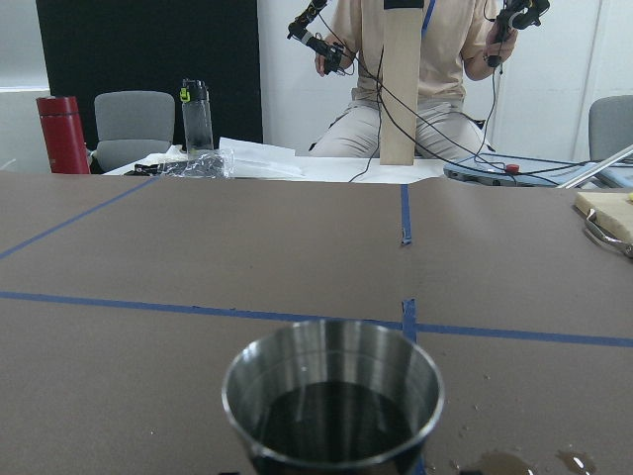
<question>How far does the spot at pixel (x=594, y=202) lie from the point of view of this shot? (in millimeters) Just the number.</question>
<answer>544</answer>
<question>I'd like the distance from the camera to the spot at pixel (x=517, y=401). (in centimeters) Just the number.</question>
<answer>25.9</answer>
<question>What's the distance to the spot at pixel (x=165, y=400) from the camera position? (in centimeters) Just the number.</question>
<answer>26.5</answer>
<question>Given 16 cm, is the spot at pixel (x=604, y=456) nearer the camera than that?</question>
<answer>no</answer>
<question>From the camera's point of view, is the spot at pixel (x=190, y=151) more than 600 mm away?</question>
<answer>yes</answer>
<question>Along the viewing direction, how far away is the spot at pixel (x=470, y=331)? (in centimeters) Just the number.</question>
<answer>32.6</answer>
